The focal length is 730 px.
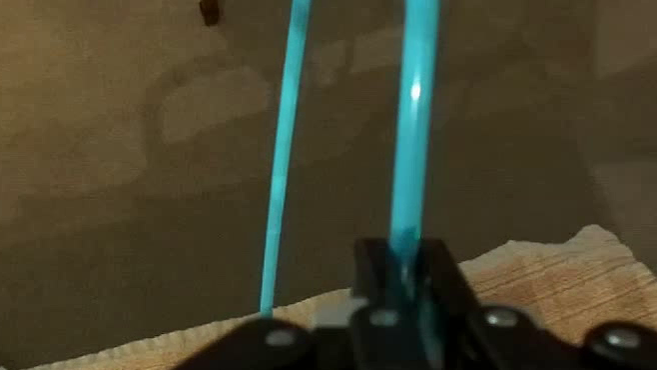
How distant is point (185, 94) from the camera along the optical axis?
1.35m

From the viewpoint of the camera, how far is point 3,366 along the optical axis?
47.39 inches

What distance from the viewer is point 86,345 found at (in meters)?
1.23

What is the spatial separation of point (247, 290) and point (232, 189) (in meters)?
0.18

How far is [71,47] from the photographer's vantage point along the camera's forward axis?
1337mm

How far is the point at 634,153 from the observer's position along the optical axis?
1.45 meters

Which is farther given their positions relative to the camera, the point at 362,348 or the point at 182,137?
the point at 182,137

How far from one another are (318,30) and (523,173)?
0.47 m

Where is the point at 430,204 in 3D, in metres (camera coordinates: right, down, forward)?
(0.185, 0.037, 1.370)

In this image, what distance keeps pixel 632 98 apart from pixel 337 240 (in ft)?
2.10

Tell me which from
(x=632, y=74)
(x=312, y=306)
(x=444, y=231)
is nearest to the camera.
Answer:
(x=312, y=306)

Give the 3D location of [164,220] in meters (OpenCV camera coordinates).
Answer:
(-0.296, 0.064, 1.294)

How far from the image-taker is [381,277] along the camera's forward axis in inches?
5.80

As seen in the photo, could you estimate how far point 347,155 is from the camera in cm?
136.7

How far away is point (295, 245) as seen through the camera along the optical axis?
1.32m

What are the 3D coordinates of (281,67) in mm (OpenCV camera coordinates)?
(-91, -221, 1386)

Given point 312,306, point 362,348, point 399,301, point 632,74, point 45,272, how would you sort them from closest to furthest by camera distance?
point 362,348, point 399,301, point 312,306, point 45,272, point 632,74

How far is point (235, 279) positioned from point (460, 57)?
0.61m

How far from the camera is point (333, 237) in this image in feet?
4.36

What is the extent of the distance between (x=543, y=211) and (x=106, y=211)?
80.1 cm

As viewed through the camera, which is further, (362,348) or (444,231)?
(444,231)

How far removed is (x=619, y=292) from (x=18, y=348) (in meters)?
1.01

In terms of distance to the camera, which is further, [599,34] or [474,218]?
[599,34]
